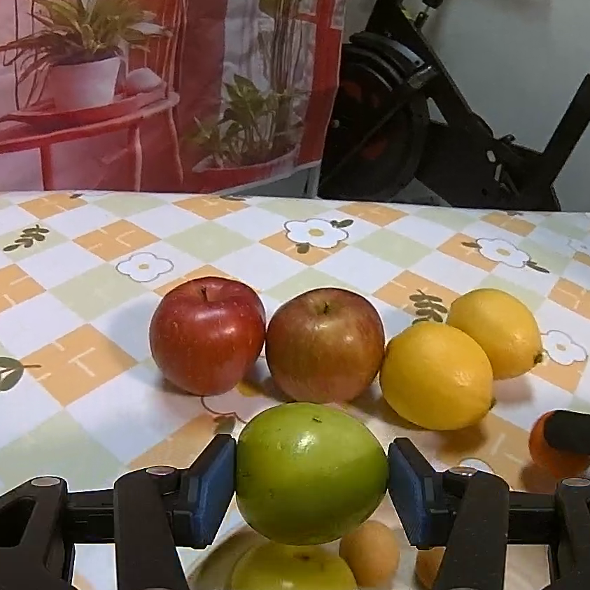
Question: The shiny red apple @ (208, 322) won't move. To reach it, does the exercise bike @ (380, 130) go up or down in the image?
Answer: down

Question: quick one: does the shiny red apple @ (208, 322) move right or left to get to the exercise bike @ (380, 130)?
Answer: right

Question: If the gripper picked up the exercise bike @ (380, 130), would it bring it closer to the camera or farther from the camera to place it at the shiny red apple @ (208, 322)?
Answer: closer

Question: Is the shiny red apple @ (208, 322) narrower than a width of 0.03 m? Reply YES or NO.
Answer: NO

